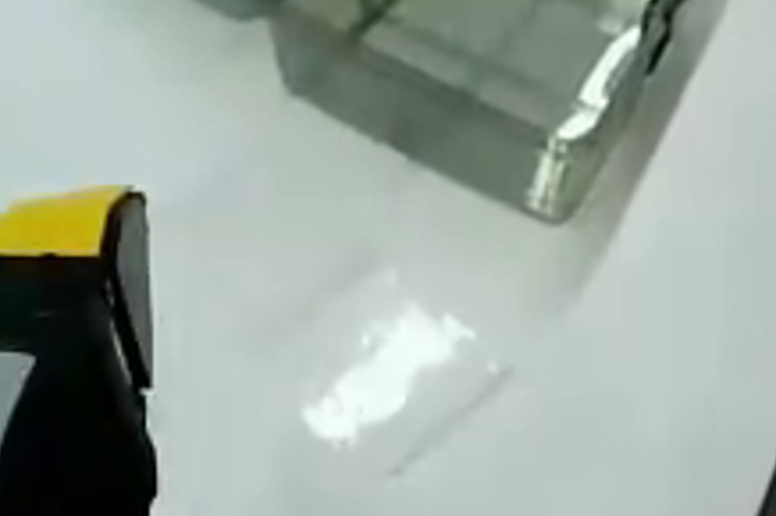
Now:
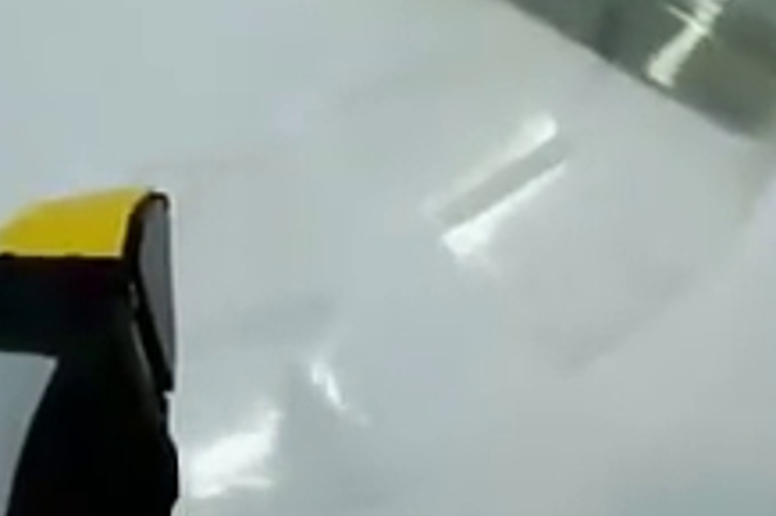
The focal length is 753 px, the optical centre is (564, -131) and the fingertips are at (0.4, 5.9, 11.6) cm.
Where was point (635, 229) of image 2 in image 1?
[441, 332]
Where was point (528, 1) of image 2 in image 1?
[332, 105]
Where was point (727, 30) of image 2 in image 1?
[539, 115]
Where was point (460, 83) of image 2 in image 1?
[265, 192]
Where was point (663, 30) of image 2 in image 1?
[470, 122]
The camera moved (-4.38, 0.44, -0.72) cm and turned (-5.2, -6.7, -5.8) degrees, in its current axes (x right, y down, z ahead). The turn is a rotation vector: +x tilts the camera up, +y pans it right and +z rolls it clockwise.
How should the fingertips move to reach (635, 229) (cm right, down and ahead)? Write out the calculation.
Same point in image 1: (441, 332)
Lens distortion: too large to triangulate
Estimated depth: about 19.6 cm
Right of the camera: about 2.0 cm
Down from the camera: about 10.3 cm
Offset = (right, down, depth) - fingertips = (2.0, 10.3, 19.6) - (0.4, 5.9, 11.6) = (1.6, 4.4, 8.0) cm
Between the fingers? no
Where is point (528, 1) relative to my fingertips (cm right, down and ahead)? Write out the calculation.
Same point in image 1: (332, 105)
Lens distortion: too large to triangulate
Estimated depth: about 25.5 cm
Right of the camera = (x - centre x) * depth / focal length = (528 - 564) * 25.5 / 753 = -1.2 cm
Down from the camera = (y - centre y) * depth / focal length = (1 - (-131)) * 25.5 / 753 = 4.5 cm
Offset = (right, down, depth) - fingertips = (-1.2, 4.5, 25.5) - (0.4, 5.9, 11.6) = (-1.6, -1.4, 13.9) cm
Between the fingers? no
